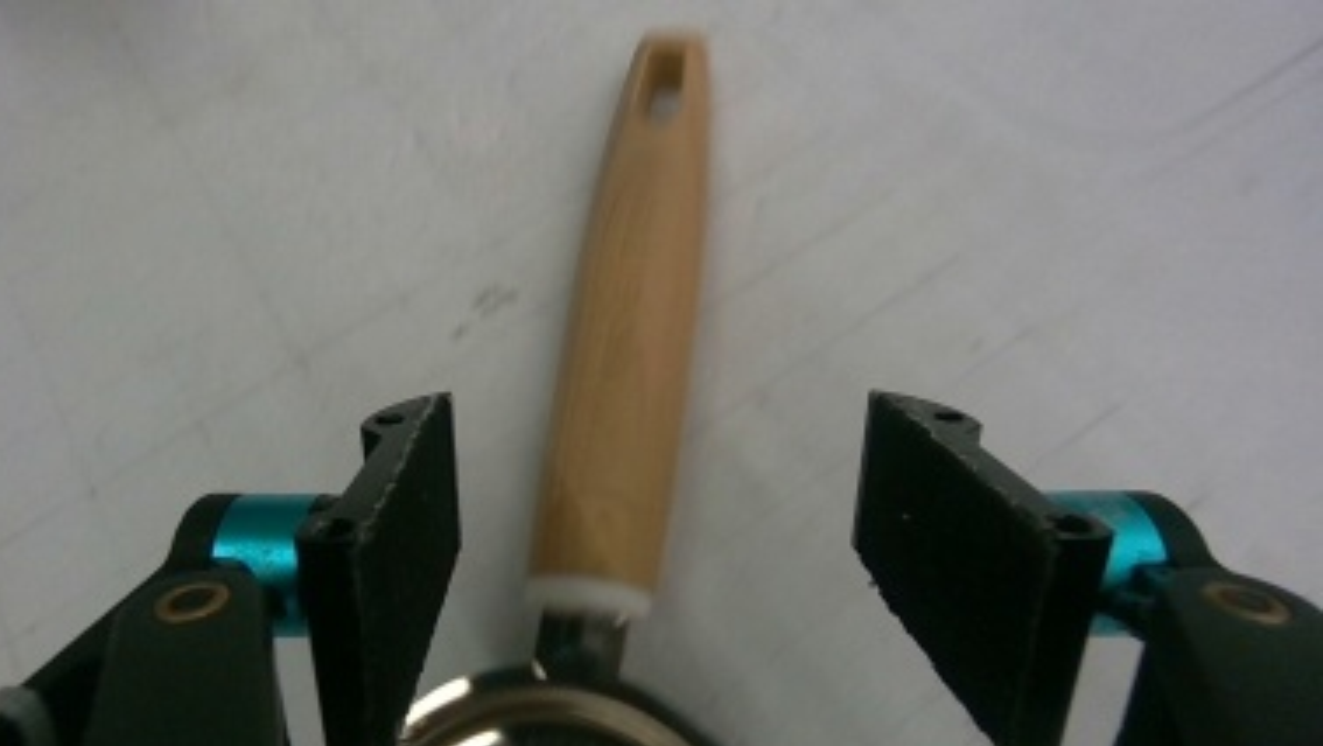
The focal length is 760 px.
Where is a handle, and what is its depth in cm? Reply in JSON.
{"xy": [624, 365], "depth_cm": 12.9}
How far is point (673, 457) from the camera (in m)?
0.131
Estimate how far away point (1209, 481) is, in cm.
12.3
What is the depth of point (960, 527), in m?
0.075
